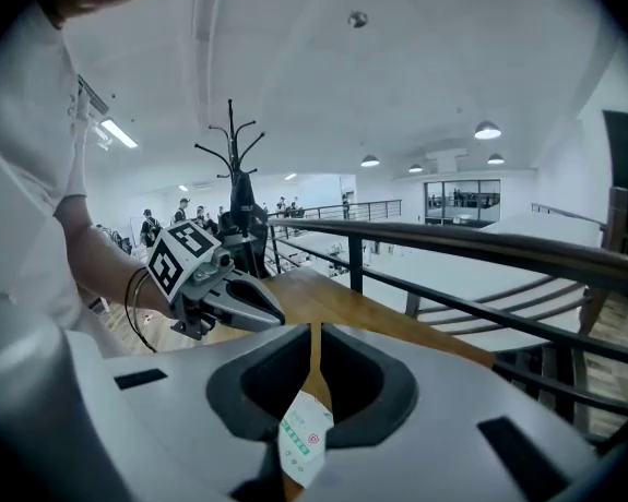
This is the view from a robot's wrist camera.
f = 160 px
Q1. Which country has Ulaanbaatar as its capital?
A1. Mongolia

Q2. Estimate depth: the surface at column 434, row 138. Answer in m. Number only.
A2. 4.02

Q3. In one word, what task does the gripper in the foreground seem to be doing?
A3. Grasping

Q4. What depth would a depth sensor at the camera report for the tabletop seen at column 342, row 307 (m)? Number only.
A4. 0.61

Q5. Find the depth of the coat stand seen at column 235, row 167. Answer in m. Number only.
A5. 0.79

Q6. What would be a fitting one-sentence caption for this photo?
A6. A gripper reaches over a wooden surface beside a dark railing in a bright, white-walled indoor space.

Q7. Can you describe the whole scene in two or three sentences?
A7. A wide-angle view looks past gripper jaws toward a wooden surface next to a dark railing, with a white item bearing green and red print between the jaws. On the left, a person in a white top has an arm near a second gripper carrying black-and-white square markers. Behind them are a dark coat stand, several people and a large white room with hanging lamps.

